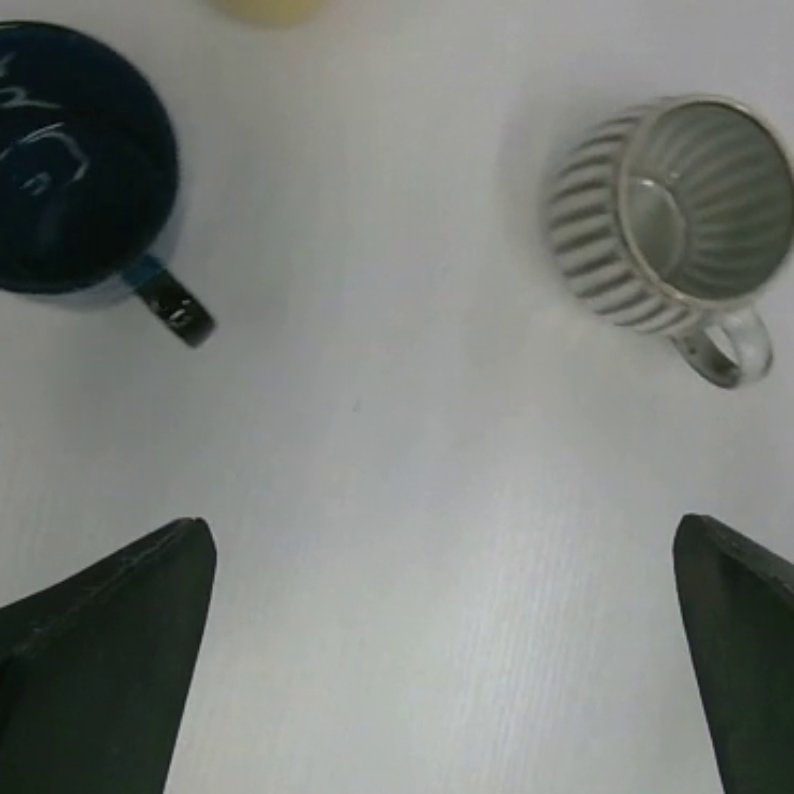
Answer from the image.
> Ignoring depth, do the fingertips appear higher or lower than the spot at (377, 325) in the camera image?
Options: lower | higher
lower
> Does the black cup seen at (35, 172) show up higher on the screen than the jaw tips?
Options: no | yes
yes
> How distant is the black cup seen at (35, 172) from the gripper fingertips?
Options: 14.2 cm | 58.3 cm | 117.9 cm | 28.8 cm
28.8 cm
